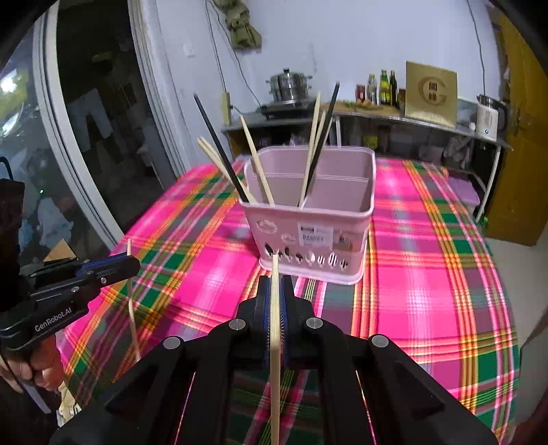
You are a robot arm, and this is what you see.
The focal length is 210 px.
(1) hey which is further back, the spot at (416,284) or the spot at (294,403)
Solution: spot at (416,284)
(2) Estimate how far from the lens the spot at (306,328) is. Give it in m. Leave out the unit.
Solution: 0.076
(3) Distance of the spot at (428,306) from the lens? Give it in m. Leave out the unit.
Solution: 0.193
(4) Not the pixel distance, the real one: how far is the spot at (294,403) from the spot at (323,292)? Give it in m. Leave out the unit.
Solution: 0.138
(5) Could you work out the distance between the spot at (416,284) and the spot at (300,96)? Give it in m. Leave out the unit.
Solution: 1.264
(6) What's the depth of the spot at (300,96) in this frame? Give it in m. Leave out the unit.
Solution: 1.110
